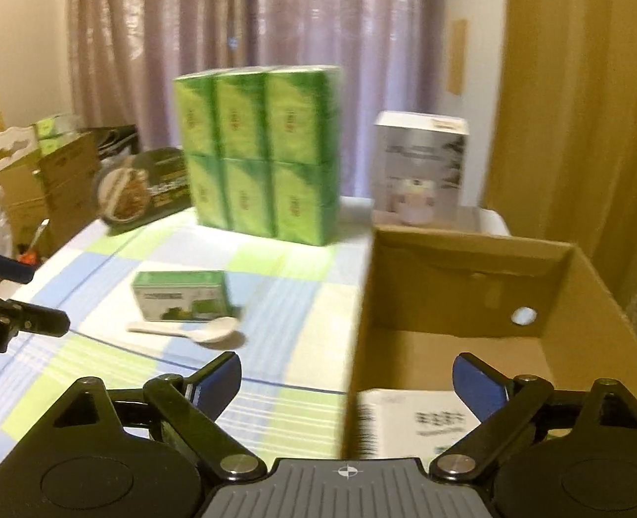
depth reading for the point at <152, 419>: 78 mm
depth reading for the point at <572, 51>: 467 mm
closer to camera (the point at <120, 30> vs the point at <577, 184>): the point at <577, 184>
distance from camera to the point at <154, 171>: 621 mm
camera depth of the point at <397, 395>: 212 mm
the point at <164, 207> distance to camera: 650 mm
